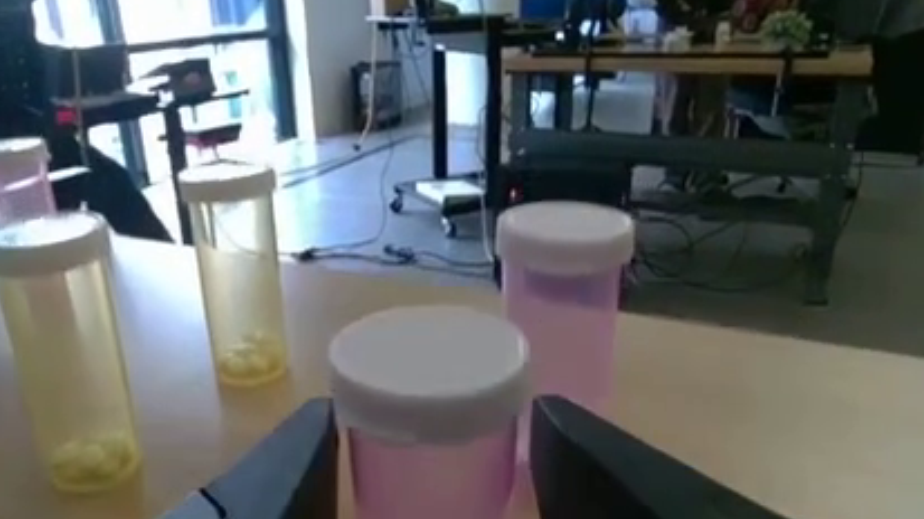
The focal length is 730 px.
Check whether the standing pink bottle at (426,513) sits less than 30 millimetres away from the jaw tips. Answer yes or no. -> Yes
